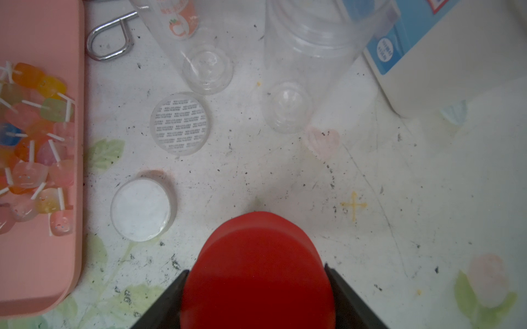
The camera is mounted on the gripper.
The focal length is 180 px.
**Determine the vertical component, in the gripper camera image, of the salmon-pink rectangular plastic tray at (41, 25)'s offset from the gripper's pointing line.**
Up 5.1 in

**State the lateral offset of the salmon-pink rectangular plastic tray at (41, 25) with respect to the gripper tips.**
Left 9.1 in

**How far must the jaws travel forward to reach the level of the salmon-pink rectangular plastic tray at (41, 25)?**
6.8 in

**So how far away from us is the red lid at (258, 282) in this picture?**
2.8 in

